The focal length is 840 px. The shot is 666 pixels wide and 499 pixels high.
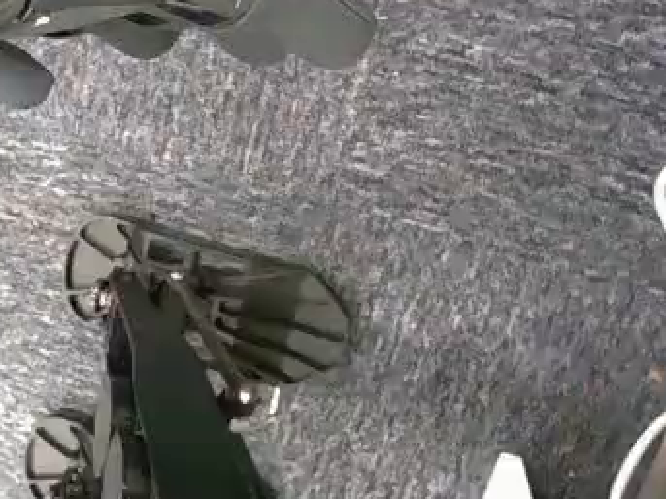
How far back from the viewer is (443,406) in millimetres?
662

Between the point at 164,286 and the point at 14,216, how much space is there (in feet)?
0.51

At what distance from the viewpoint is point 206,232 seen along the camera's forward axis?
2.154 feet

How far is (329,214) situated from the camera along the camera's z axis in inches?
25.17

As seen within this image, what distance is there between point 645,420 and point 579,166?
189 millimetres

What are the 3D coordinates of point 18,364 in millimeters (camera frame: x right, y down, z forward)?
(-283, 104, 712)

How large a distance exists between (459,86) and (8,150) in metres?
0.36

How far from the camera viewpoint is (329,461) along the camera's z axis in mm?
688

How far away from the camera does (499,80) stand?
0.60m

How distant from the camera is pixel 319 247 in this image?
646 mm

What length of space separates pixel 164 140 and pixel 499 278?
0.885ft

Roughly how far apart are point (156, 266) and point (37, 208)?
121 mm

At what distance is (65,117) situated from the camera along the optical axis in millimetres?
651

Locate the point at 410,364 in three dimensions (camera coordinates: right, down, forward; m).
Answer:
(0.055, 0.087, 0.658)

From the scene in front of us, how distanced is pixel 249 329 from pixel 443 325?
145 millimetres

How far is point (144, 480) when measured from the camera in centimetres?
34.1

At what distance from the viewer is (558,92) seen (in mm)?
600

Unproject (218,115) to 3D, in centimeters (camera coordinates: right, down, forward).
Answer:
(-8.9, -10.2, 63.5)
